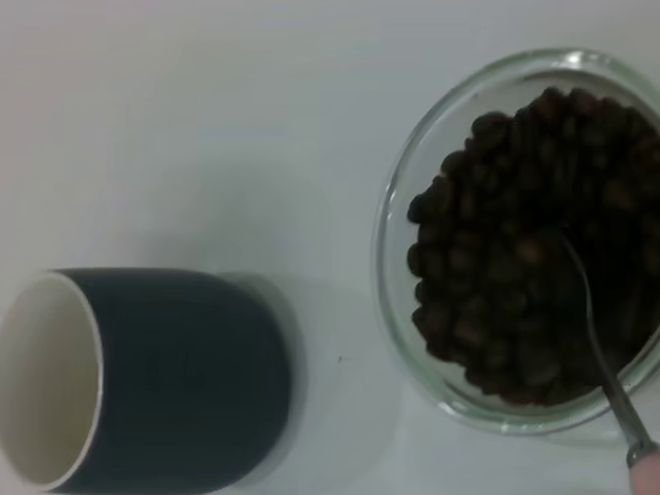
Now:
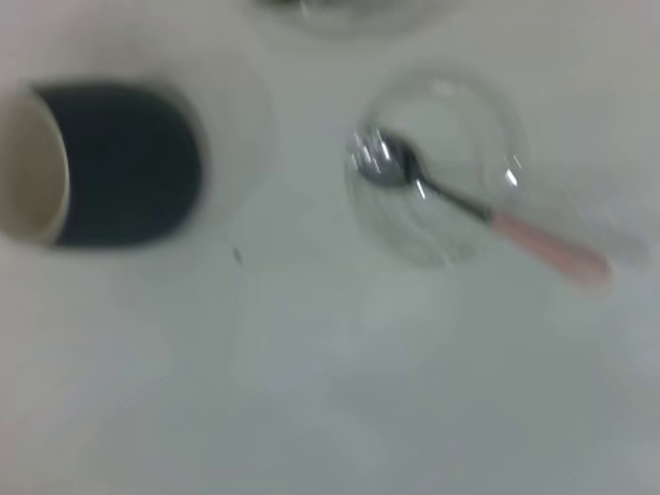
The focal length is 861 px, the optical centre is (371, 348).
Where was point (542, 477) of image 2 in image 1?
out of view
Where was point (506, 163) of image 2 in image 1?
out of view
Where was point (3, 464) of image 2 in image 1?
out of view
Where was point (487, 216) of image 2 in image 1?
out of view
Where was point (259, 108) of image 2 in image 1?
[374, 401]
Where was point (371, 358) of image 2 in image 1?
out of view
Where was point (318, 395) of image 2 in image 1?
out of view
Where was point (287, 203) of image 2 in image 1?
out of view
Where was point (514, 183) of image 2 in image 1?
out of view
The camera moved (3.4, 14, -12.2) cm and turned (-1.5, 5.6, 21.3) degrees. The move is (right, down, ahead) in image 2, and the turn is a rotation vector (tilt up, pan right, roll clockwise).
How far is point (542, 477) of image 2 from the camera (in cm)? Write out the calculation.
Match in image 1: out of view, so can't triangulate
Depth by eye: about 41.0 cm
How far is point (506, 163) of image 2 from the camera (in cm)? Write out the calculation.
Match in image 1: out of view, so can't triangulate
Depth by eye: about 38.3 cm
